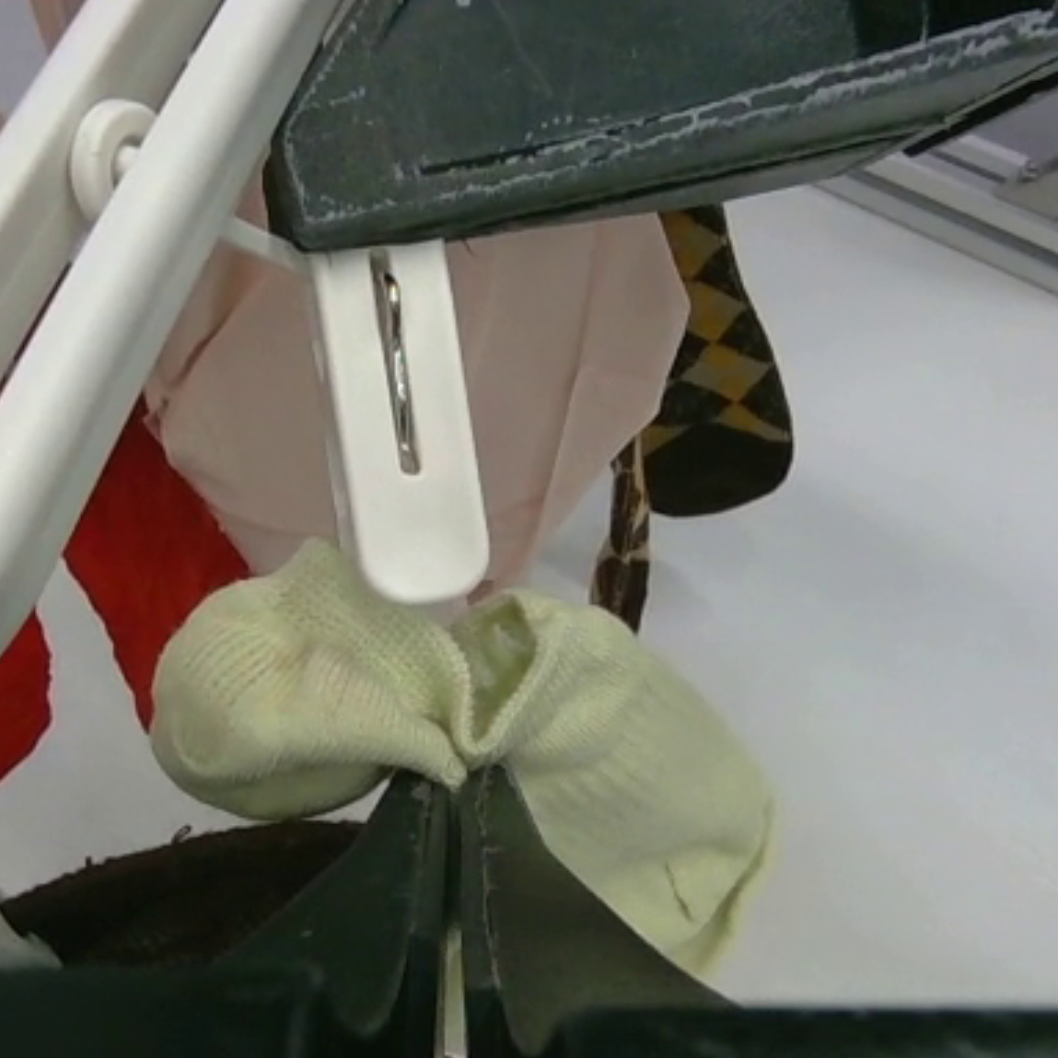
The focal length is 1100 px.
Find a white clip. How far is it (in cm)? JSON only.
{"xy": [407, 479], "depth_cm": 12.3}
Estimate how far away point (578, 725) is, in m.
0.151
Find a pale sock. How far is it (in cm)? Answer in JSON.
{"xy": [302, 689], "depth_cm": 13.5}
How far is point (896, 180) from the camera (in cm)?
66.4
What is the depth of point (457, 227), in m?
0.125
